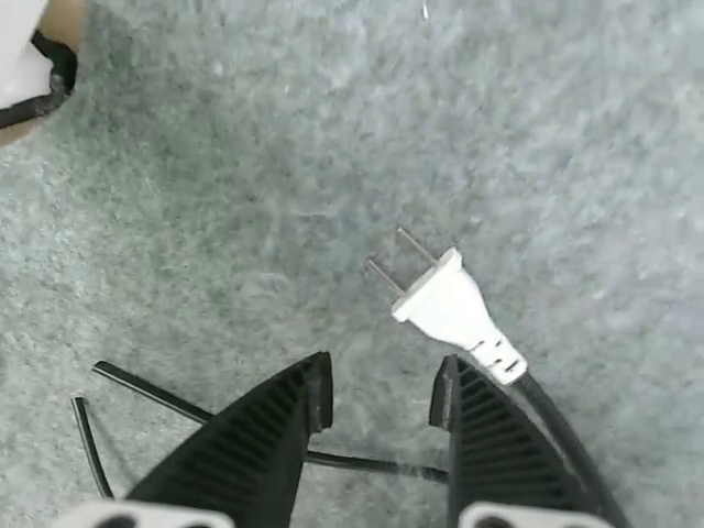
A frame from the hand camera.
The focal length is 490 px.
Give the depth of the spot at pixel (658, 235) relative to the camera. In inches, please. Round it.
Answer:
Depth: 5 in.
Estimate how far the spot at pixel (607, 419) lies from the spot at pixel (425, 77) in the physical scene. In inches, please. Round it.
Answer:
About 5 in.
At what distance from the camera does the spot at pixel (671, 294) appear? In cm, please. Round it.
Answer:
I'd estimate 14 cm.
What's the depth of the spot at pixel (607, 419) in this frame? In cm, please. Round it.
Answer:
Close to 16 cm.
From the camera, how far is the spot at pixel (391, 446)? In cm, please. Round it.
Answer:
It's roughly 17 cm from the lens.
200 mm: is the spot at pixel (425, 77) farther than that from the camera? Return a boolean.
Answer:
false
